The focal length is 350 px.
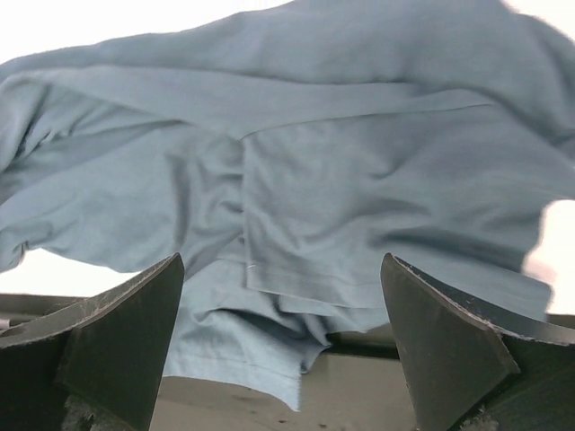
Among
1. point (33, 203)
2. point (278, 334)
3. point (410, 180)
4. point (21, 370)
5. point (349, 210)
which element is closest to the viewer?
point (21, 370)

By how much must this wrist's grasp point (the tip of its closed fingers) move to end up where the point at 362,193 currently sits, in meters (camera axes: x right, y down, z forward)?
(0.052, -0.036, 0.081)

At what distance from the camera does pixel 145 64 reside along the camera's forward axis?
0.305 metres

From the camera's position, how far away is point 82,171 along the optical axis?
34.6 centimetres

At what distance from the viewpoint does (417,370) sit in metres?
0.111

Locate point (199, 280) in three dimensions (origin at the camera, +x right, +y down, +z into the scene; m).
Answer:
(-0.072, 0.053, 0.292)

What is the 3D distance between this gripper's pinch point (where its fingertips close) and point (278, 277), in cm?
11.3

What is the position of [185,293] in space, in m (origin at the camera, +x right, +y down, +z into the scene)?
(-0.087, 0.066, 0.303)

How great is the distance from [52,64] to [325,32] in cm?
29.0

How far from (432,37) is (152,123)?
0.765 ft

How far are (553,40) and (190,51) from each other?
0.247 meters

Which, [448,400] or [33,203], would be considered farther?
[33,203]

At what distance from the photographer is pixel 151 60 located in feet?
0.995

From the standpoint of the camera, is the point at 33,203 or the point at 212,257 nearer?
the point at 212,257

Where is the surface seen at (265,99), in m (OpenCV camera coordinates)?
(-0.014, -0.081, 0.243)

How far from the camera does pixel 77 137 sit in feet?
1.144

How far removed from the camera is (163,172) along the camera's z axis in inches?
12.14

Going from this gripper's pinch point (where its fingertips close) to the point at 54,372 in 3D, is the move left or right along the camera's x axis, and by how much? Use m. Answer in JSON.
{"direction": "left", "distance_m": 0.043}

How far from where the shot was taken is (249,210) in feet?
0.857

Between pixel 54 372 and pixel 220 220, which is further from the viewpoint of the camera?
pixel 220 220

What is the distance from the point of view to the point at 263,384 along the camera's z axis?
0.917 feet

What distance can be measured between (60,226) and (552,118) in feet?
1.416

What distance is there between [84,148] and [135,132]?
0.069m

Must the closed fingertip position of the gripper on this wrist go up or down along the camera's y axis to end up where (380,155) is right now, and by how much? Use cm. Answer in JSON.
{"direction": "up", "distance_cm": 5.9}

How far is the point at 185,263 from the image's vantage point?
308mm

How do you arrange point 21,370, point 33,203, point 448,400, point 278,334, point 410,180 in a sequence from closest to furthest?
point 21,370 → point 448,400 → point 410,180 → point 278,334 → point 33,203

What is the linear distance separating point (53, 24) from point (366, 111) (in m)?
0.331
